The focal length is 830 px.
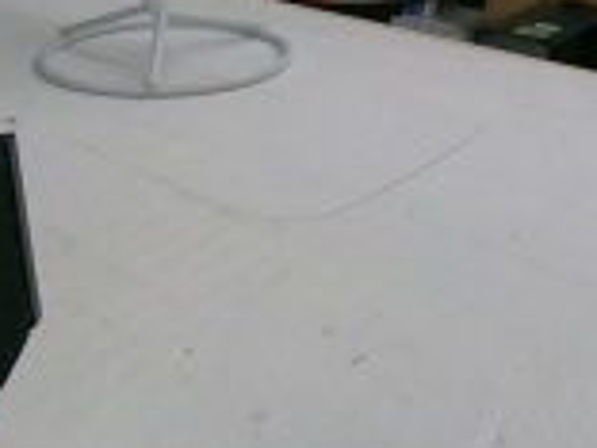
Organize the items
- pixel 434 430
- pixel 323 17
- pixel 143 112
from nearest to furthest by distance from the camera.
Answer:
pixel 434 430 → pixel 143 112 → pixel 323 17

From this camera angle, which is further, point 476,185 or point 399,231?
point 476,185

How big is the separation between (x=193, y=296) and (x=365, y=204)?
3.20 inches

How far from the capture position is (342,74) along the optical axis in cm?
43.4

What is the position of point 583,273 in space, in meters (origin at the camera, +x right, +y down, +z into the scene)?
(0.089, 0.015, 0.259)

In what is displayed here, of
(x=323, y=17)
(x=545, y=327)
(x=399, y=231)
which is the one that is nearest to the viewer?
(x=545, y=327)

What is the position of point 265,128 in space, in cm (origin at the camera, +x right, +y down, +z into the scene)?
(-1.4, -4.3, 36.7)

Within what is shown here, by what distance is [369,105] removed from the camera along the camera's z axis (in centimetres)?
39.4

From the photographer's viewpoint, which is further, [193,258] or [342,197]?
[342,197]

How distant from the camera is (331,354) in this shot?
0.735 feet

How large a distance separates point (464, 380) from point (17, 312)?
5.98 inches

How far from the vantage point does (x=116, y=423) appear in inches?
7.95

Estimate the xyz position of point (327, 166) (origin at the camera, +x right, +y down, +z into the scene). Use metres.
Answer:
(0.012, -0.023, 0.331)

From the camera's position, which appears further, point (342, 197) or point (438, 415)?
point (342, 197)

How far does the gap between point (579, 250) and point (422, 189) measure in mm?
65

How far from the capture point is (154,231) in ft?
0.928

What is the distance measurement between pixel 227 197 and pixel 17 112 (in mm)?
134

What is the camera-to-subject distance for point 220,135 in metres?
0.358

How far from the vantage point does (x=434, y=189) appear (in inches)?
12.29

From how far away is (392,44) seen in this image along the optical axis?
1.601 feet

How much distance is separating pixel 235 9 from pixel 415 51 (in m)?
0.151

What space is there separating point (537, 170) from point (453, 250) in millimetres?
76

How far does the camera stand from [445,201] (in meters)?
0.304
